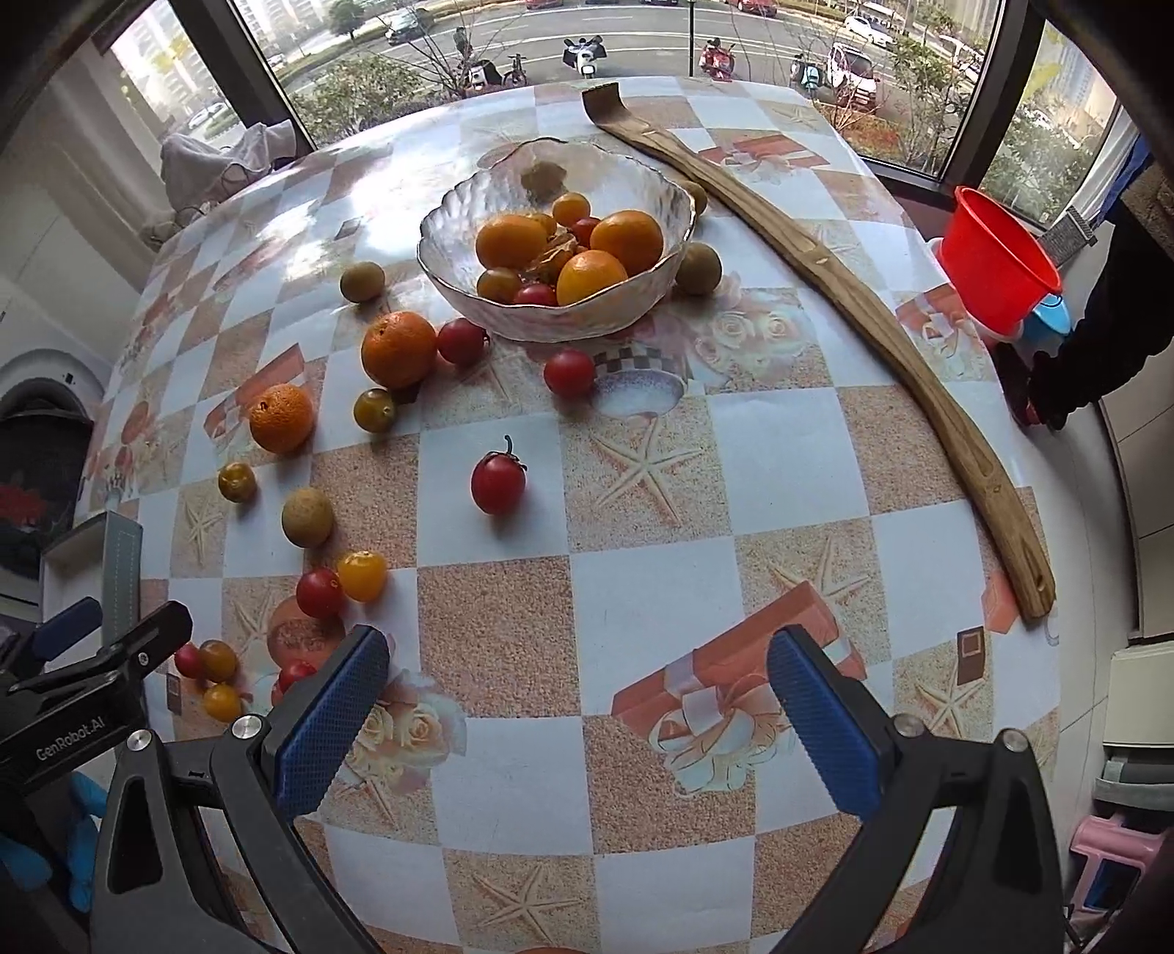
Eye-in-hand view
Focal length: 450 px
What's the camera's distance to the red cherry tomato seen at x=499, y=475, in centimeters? 17.2 cm.
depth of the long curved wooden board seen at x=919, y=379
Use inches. 6.6 in.
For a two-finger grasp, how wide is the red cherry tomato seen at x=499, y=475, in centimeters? 2.4 cm.
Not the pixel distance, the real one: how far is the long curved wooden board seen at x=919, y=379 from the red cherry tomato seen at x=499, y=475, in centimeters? 20.5 cm.
